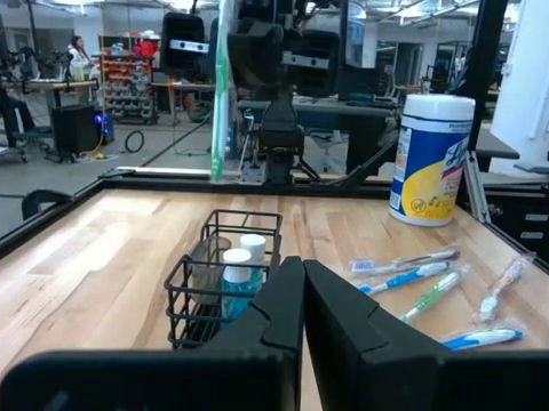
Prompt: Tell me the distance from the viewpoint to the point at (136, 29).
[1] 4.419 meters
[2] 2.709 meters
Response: 1

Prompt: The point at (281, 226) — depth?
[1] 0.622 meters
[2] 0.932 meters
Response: 1

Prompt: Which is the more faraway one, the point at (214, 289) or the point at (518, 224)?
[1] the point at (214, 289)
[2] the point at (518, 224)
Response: 2

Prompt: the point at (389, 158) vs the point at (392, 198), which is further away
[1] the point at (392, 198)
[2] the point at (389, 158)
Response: 2

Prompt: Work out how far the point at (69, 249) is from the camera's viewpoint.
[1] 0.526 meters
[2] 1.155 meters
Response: 1

